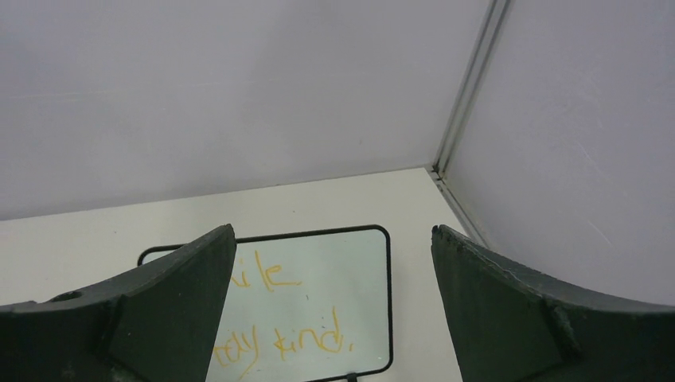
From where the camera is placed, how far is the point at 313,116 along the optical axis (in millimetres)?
674

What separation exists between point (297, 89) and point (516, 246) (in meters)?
0.510

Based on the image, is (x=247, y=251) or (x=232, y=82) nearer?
(x=247, y=251)

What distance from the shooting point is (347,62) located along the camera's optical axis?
2.024 feet

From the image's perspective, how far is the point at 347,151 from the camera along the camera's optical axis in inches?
29.79

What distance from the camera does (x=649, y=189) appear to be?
0.420m

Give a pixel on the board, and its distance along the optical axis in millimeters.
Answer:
(342,278), 432 millimeters

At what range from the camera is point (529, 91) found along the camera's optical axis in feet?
1.874

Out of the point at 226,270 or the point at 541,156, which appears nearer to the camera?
the point at 226,270

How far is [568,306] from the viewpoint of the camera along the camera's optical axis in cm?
6.5

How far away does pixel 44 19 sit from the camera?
1.510 ft

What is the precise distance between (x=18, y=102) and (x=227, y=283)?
604mm

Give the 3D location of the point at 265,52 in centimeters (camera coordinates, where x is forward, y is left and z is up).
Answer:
(56.7, 11.6, 23.2)

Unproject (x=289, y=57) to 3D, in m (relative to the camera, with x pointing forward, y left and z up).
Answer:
(0.583, 0.079, 0.229)

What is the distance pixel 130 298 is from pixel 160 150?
0.637 m

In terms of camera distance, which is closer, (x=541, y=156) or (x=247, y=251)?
(x=247, y=251)

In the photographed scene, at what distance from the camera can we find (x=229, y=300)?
1.367 feet

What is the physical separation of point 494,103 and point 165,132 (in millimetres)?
613
